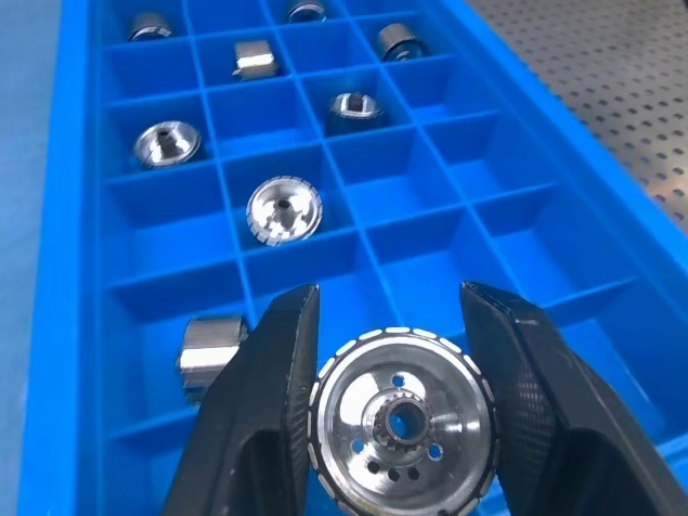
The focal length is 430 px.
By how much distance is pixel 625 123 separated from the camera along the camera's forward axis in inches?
12.47

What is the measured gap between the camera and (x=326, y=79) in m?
0.245

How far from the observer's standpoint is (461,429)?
0.297ft

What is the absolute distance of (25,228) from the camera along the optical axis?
22.1 cm

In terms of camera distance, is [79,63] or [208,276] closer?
[208,276]

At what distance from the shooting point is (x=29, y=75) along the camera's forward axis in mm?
296

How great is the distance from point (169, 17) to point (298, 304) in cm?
26.9

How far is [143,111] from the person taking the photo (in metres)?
0.225

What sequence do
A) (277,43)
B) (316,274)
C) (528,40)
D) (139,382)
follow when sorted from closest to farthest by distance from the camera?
(139,382) → (316,274) → (277,43) → (528,40)

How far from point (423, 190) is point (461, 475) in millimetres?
168

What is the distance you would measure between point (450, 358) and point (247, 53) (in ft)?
0.746

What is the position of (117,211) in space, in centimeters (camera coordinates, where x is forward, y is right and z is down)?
(19.3, -10.3, -2.1)

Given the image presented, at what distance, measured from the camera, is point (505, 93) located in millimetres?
230

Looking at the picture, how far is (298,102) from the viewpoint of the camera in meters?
0.241

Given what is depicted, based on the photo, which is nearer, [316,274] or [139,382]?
[139,382]

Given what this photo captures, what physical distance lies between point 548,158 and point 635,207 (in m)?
0.046

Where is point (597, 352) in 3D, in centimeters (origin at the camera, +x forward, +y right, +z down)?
(19.3, 11.6, 4.3)

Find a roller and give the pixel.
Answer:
(402, 430)
